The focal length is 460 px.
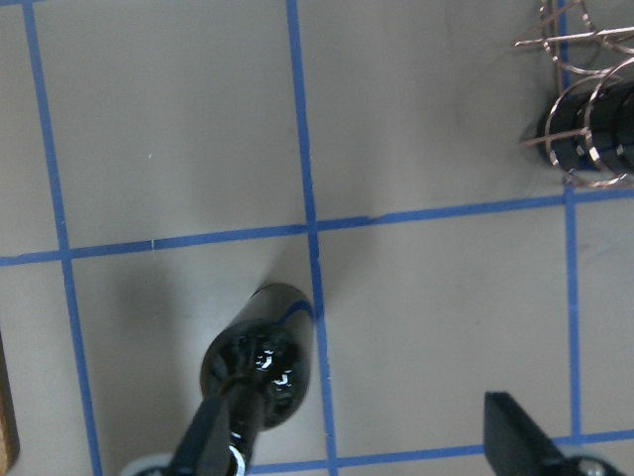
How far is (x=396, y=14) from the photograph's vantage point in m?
0.430

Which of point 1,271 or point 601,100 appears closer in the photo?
point 601,100

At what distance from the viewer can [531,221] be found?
0.447 meters

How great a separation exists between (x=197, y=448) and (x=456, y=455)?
42.9 centimetres

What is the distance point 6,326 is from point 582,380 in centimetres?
58.9

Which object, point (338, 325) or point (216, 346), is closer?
point (216, 346)

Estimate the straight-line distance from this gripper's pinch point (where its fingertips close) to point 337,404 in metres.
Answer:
0.328

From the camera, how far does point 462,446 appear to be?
46.9cm

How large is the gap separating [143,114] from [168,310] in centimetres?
19.5

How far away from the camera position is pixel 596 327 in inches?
17.93

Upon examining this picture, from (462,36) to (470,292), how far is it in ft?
0.805

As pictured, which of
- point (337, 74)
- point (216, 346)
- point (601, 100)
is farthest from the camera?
point (337, 74)

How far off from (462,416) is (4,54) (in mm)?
577

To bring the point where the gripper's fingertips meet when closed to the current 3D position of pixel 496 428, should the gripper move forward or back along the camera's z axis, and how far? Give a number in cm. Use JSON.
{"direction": "back", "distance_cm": 2.2}

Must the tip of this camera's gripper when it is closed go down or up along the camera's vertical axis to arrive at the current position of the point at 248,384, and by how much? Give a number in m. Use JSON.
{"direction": "down", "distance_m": 0.032}

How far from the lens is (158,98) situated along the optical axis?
44.1cm

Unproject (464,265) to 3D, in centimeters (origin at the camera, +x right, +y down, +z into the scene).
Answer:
(13.9, 3.0, 45.2)

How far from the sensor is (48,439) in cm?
47.7

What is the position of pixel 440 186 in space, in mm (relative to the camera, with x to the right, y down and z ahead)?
(114, -47, 445)

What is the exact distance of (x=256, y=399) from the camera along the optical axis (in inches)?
10.82

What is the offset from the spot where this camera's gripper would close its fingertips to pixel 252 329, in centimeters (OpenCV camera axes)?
(-5.9, 0.4, 15.0)

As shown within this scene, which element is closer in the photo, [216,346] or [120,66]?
[216,346]

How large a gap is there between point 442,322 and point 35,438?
1.445ft

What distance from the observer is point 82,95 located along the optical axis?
1.451ft

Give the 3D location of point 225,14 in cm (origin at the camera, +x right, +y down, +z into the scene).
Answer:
(-9.2, -20.9, 43.2)

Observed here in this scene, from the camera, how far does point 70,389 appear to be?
0.471 metres

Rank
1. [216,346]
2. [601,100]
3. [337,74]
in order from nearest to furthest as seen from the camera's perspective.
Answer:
[216,346] → [601,100] → [337,74]
